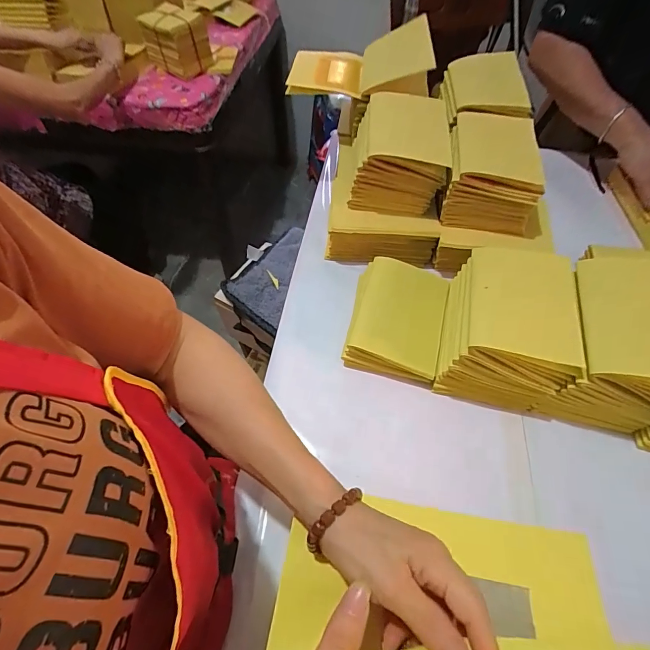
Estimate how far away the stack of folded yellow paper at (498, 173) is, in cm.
57.6
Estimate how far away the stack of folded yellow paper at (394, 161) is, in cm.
59.4
